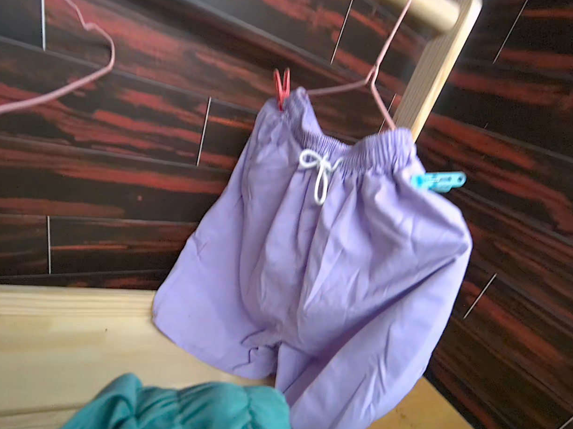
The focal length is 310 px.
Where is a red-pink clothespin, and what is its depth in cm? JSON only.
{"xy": [282, 90], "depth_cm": 48.1}
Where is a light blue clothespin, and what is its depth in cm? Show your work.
Location: (438, 182)
Edges: (411, 183), (465, 181)
Apparent span = √((465 - 411)² + (183 - 181)²) = 54 px
True span ≈ 5.7 cm
Distance from the camera = focal length × true span / apparent span = 310 × 5.7 / 54 = 32.7 cm
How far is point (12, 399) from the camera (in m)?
0.40
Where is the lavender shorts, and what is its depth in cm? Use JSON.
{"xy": [310, 288], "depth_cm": 39.4}
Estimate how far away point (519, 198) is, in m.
0.60
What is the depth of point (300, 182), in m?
0.43
